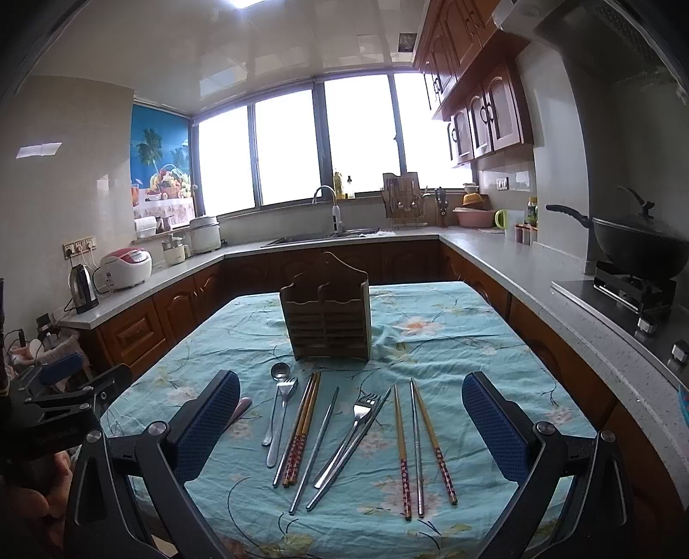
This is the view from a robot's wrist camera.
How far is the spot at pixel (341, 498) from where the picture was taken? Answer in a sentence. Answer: The camera is separated from the spot at pixel (341, 498) by 20.0 centimetres.
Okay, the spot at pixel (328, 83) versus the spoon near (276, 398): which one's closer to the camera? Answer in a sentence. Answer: Comparing the spot at pixel (328, 83) and the spoon near (276, 398), the smaller distance from the camera belongs to the spoon near (276, 398).
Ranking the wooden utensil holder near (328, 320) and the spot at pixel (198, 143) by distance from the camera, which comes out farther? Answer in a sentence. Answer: Of the pair the wooden utensil holder near (328, 320) and the spot at pixel (198, 143), the one farther out is the spot at pixel (198, 143).
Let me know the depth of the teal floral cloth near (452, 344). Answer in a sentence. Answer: Seen from the camera, the teal floral cloth near (452, 344) lies at a depth of 44.0 centimetres.
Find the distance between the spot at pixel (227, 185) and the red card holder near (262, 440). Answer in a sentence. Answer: I don't see a red card holder.
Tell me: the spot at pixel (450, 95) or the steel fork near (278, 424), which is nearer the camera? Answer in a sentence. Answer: In the comparison between the spot at pixel (450, 95) and the steel fork near (278, 424), the closer to the camera is the steel fork near (278, 424).
